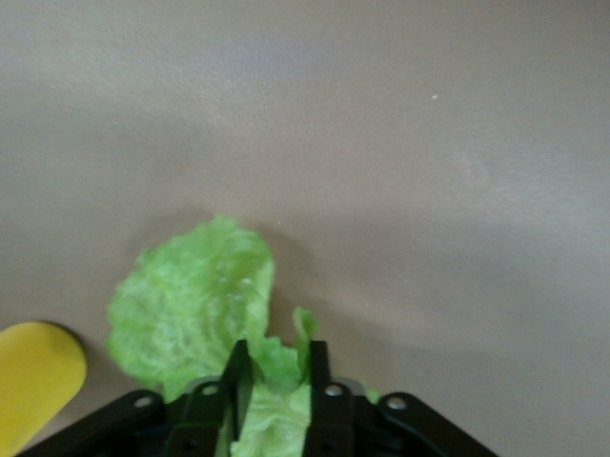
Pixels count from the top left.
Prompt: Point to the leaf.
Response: (190, 304)

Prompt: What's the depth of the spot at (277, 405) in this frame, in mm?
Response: 154

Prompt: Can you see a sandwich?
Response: no

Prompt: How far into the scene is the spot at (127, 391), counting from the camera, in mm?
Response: 182

